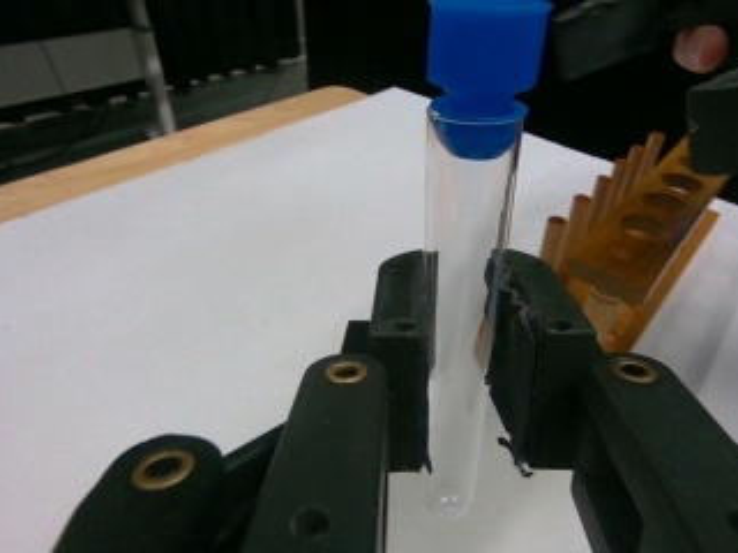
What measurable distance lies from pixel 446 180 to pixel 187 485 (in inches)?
1.91

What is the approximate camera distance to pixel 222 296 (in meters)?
0.309

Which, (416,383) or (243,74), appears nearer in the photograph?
(416,383)

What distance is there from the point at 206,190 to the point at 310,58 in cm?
120.1

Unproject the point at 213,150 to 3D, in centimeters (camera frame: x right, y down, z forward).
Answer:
(-14.9, -12.1, 49.8)

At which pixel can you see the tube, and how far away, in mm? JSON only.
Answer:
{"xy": [467, 231], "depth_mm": 70}

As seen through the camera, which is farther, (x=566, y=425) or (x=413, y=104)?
(x=413, y=104)

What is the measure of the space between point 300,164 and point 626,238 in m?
0.298

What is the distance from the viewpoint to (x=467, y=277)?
0.075 metres

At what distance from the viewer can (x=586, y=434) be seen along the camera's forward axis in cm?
7.1

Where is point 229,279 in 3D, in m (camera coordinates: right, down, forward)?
(-0.086, 0.002, 0.320)

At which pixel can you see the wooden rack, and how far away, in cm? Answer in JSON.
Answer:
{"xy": [637, 243], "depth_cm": 20.9}

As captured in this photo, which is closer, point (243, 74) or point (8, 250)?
point (8, 250)

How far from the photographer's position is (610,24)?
0.190m

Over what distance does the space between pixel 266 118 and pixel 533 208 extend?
31.9 centimetres

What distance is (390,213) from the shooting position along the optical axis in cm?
38.4

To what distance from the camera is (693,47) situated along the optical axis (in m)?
0.177

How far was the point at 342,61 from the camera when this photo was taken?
1.373 m

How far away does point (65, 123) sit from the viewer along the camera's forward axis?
195.9cm
